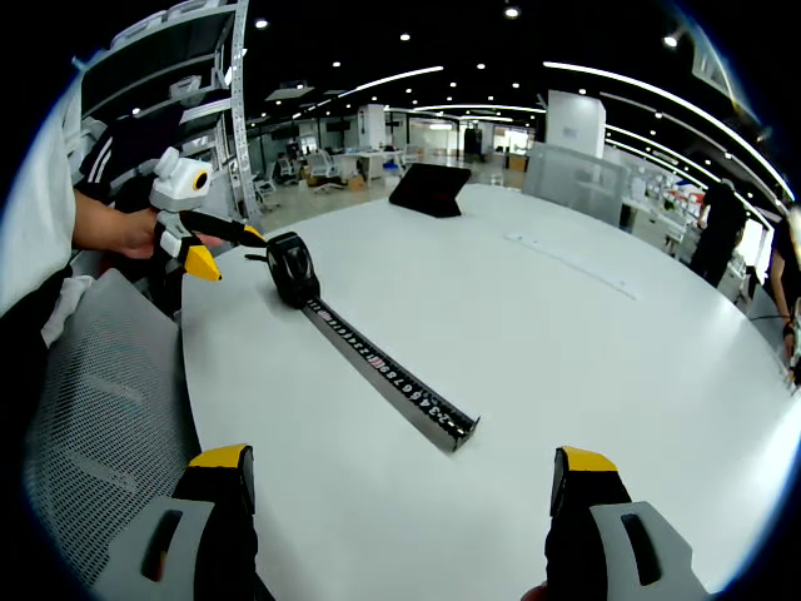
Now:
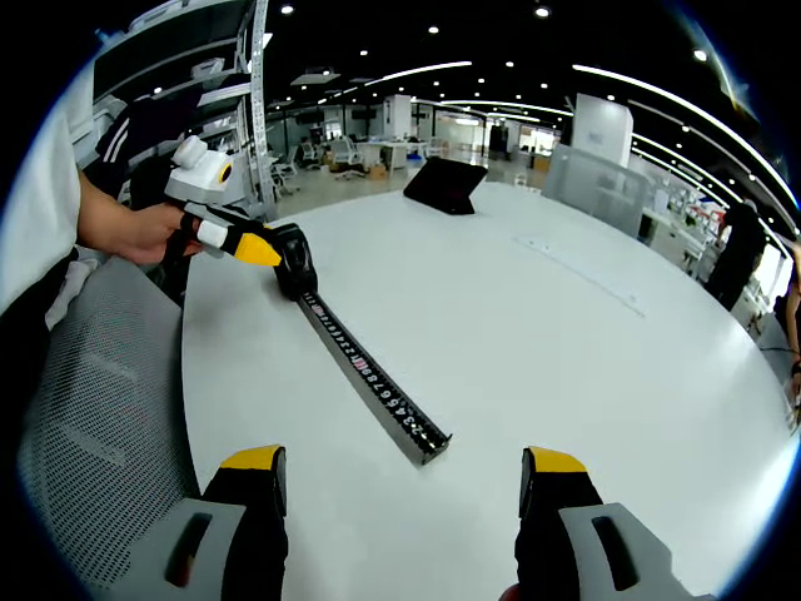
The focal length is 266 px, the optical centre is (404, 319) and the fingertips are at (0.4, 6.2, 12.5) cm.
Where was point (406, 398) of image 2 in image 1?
[428, 390]
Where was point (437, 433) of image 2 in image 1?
[464, 419]
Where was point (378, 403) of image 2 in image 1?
[401, 397]
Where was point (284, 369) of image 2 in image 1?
[298, 375]
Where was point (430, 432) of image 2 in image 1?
[457, 418]
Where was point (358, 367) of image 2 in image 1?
[375, 365]
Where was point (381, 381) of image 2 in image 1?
[400, 376]
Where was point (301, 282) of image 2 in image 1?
[304, 289]
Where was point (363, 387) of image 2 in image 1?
[383, 384]
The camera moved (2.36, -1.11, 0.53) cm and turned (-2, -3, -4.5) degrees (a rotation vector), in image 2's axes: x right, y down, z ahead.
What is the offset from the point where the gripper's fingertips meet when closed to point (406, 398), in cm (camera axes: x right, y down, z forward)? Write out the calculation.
In image 1: (428, 390)
Lens distortion: small
With the camera's turn undone = (428, 390) rotated by (2, 3, 4.5) degrees = (437, 383)
Parallax in x = 437 - 406 = 31 px
Pixels from centre = 437 - 404 = 33 px
Depth = (focal length × move right - pixels from centre × move ahead) / parallax = (266 × 2.36 - 33 × 0.53) / 31 = (627.76 - 17.49) / 31 = 610.27 / 31 = 19.7 cm
Right of the camera ≈ 0.2 cm
Down from the camera ≈ 6.0 cm
From the fingertips = (right, down, depth) - fingertips = (0.2, 6.0, 19.7) - (0.4, 6.2, 12.5) = (-0.2, -0.2, 7.2) cm
Between the fingers? no
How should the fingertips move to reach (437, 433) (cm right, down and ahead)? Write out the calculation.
In image 1: (464, 419)
Lens distortion: small
With the camera's turn undone = (464, 419) rotated by (2, 3, 4.5) degrees = (470, 415)
Parallax in x = 470 - 437 = 33 px
Pixels from centre = 470 - 404 = 66 px
Depth = (focal length × move right - pixels from centre × move ahead) / parallax = (266 × 2.36 - 66 × 0.53) / 33 = (627.76 - 34.98) / 33 = 592.78 / 33 = 18.0 cm
Right of the camera ≈ 2.4 cm
Down from the camera ≈ 8.3 cm
From the fingertips = (right, down, depth) - fingertips = (2.4, 8.3, 18.0) - (0.4, 6.2, 12.5) = (2.0, 2.1, 5.5) cm
Between the fingers? no
